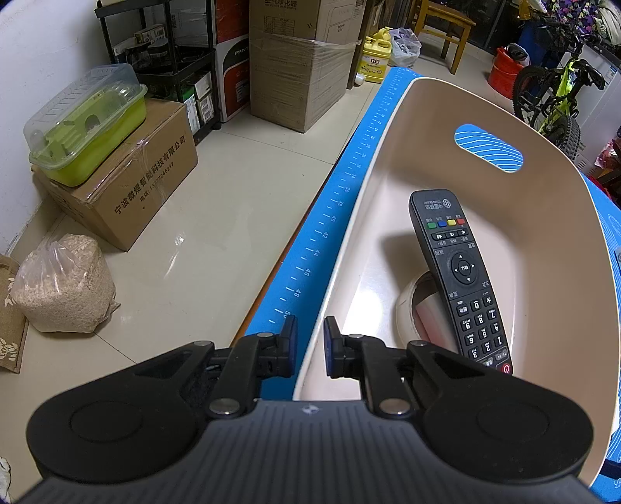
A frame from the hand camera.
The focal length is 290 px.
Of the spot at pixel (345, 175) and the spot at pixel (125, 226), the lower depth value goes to the spot at pixel (345, 175).
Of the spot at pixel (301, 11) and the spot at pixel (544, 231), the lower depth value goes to the spot at pixel (544, 231).
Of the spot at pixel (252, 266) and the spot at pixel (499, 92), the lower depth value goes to the spot at pixel (252, 266).
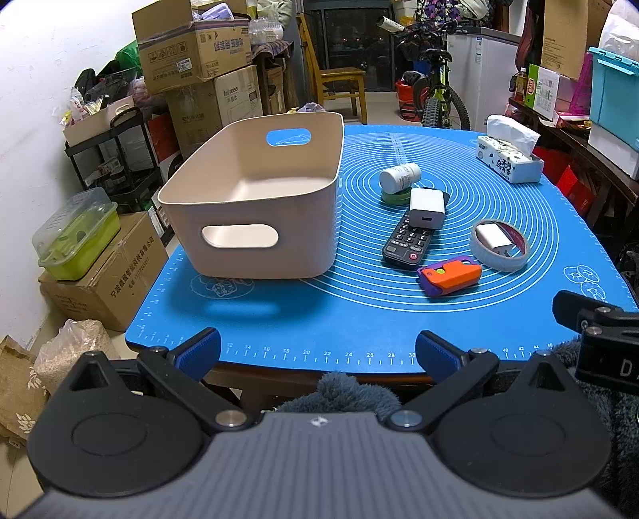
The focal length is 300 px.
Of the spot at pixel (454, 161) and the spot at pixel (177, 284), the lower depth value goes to the spot at pixel (177, 284).
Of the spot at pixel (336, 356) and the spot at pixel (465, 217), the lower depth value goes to the spot at pixel (336, 356).
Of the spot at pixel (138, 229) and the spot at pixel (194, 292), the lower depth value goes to the spot at pixel (194, 292).
